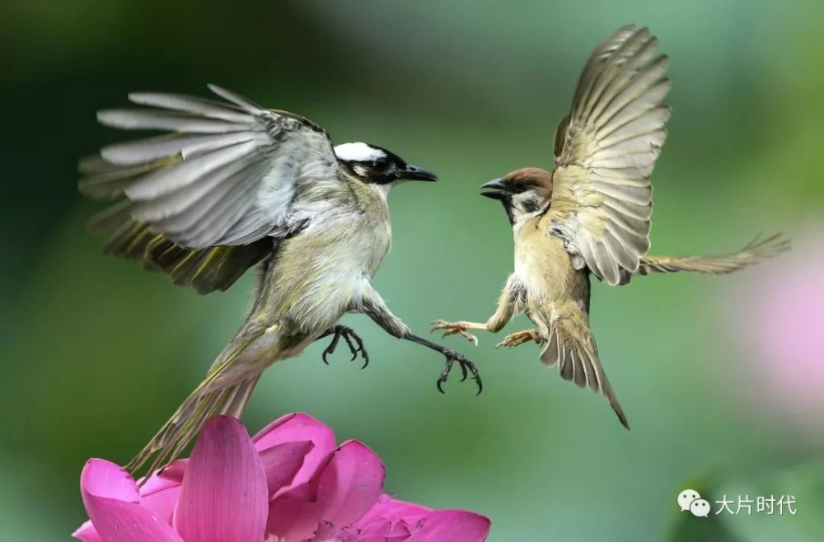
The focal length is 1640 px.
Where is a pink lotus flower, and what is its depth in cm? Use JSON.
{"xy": [262, 492], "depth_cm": 63.5}
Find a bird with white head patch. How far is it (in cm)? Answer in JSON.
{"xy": [245, 224], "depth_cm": 72.6}
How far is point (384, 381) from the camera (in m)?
0.97
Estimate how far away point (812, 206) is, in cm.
108.7
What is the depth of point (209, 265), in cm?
77.6
